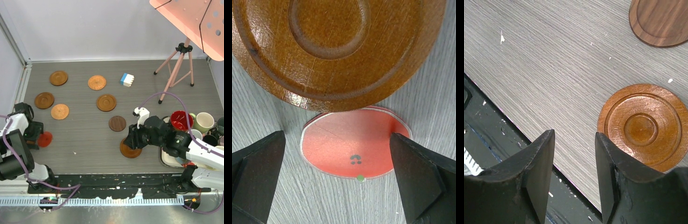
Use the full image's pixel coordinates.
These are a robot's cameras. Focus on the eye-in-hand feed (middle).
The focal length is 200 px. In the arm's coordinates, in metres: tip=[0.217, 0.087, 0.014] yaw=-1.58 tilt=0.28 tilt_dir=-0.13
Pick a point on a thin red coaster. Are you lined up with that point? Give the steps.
Thin red coaster: at (355, 145)
Where the gripper would land: (335, 133)
Error right in the picture: about 0.015 m
Error up in the picture: about -0.012 m
Picture right, in the arm's axes = (cos(yaw), sin(yaw)) = (cos(-1.58), sin(-1.58)) = (-0.009, -1.000)
Picture up, in the arm's axes = (-sin(yaw), cos(yaw)) = (1.000, -0.009)
Move = error right * picture right + error up * picture up = 0.015 * (-0.009, -1.000) + (-0.012) * (1.000, -0.009) = (-0.012, -0.015) m
New position = tip + move = (0.217, 0.087) + (-0.012, -0.015) = (0.205, 0.072) m
Length of the move = sqrt((-0.012)^2 + (-0.015)^2) = 0.019 m
Lined up (within 0.02 m)? 0.019 < 0.02, so yes
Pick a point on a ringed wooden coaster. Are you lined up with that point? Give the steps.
Ringed wooden coaster: at (329, 42)
Where the gripper would land: (335, 133)
Error right in the picture: about -0.003 m
Error up in the picture: about 0.070 m
Picture right, in the arm's axes = (cos(yaw), sin(yaw)) = (cos(-1.58), sin(-1.58)) = (-0.009, -1.000)
Picture up, in the arm's axes = (-sin(yaw), cos(yaw)) = (1.000, -0.009)
Move = error right * picture right + error up * picture up = -0.003 * (-0.009, -1.000) + 0.070 * (1.000, -0.009) = (0.070, 0.002) m
New position = tip + move = (0.217, 0.087) + (0.070, 0.002) = (0.287, 0.089) m
Length of the move = sqrt(0.070^2 + 0.002^2) = 0.070 m
Lined up (within 0.02 m)? 0.070 >= 0.02, so no
